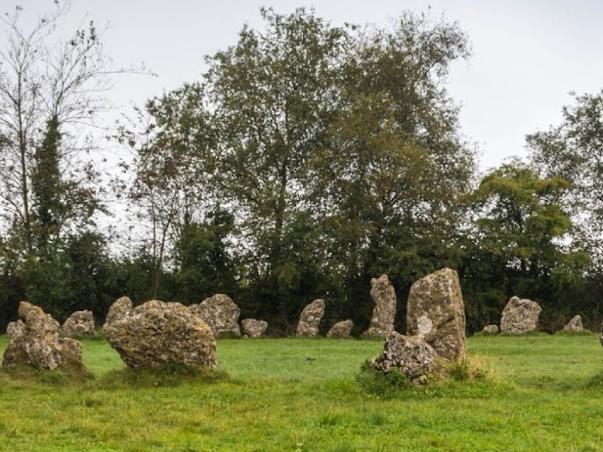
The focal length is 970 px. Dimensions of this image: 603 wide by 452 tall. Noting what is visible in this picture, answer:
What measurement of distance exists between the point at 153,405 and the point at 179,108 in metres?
28.1

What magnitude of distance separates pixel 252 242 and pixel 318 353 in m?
15.7

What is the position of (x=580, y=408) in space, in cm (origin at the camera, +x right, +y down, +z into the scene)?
(343, 225, 1175)

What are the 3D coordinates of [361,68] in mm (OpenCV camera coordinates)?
(2520, -6578, 40430)

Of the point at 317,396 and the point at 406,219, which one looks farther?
the point at 406,219

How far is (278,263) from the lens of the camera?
3780 cm

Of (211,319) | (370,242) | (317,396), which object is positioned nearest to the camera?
(317,396)

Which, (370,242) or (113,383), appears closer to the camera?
(113,383)

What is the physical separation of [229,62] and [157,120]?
3.82m

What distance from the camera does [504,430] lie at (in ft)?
34.5

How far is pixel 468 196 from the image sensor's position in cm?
3904

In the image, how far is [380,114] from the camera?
38.3 meters

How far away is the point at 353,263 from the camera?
1495 inches

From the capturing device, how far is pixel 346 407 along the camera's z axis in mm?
12208

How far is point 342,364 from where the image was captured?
19.9m

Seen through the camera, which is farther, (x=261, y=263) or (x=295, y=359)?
(x=261, y=263)

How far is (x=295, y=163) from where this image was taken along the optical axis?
40.4 meters

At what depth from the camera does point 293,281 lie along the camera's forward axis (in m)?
37.3

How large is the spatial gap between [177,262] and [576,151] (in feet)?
58.9

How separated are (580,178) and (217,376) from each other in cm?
3016

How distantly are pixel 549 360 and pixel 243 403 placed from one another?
9.16 metres

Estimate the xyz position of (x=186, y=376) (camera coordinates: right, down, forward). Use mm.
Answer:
(-1790, 2354, 15547)

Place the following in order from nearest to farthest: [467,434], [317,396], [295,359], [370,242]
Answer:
[467,434] → [317,396] → [295,359] → [370,242]
